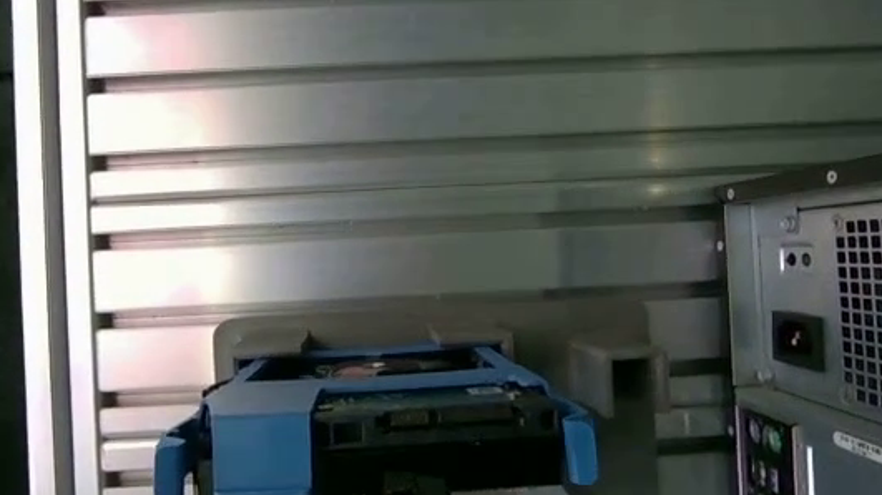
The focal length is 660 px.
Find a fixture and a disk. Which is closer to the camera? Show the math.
Fixture: pixel (595, 364), depth ≈ 29.8 cm
Disk: pixel (379, 432), depth ≈ 17.7 cm
Comparison: 17.7 < 29.8
Closer: disk
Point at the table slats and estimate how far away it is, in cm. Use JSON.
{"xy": [396, 83], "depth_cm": 33.5}
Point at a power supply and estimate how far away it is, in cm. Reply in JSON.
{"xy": [826, 334], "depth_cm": 27.9}
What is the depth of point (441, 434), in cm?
17.7
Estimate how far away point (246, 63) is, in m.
0.334
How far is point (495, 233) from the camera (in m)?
0.334
